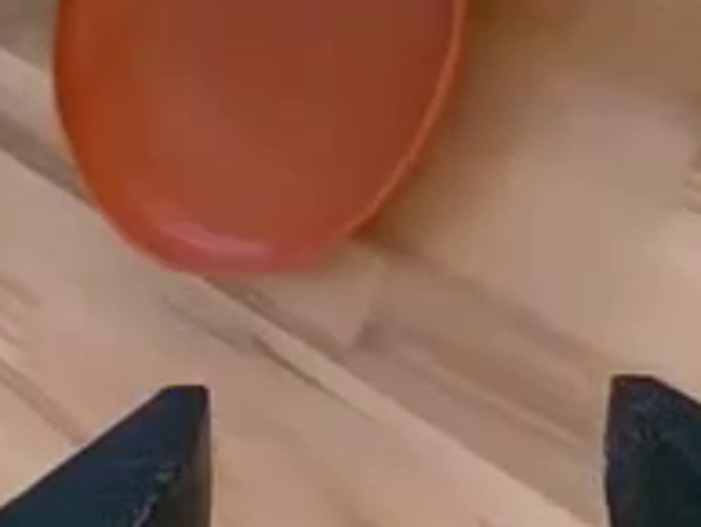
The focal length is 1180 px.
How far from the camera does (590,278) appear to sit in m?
0.384

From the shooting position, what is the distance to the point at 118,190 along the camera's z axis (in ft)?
1.551

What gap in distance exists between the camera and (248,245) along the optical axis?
0.440m

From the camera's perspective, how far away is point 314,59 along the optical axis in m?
0.435

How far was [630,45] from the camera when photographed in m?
0.378

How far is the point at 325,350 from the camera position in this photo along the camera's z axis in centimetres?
44.5

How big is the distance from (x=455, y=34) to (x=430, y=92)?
0.069ft

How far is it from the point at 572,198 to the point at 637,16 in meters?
0.061

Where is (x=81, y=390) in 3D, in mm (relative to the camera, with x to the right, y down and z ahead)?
(-120, 56, 520)

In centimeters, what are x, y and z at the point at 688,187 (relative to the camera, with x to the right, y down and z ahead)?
(10.3, -2.4, 36.6)

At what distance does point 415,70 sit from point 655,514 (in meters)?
0.323

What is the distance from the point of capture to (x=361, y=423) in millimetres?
434

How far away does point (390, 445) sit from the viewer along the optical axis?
0.427 metres

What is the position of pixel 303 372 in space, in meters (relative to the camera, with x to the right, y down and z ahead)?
(-0.018, 0.041, 0.450)

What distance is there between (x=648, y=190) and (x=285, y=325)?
151mm

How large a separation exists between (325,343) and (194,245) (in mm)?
63

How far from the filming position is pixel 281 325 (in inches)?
17.96

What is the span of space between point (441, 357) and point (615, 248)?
7.4 cm
